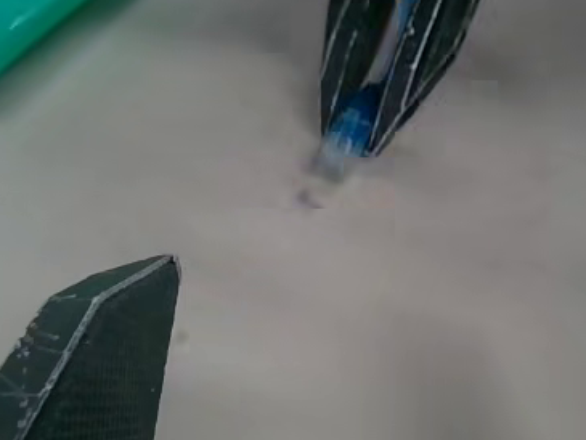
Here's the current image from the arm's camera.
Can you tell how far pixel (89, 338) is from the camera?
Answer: 0.070 m
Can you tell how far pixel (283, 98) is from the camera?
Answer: 0.204 m
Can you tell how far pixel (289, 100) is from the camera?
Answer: 0.203 m
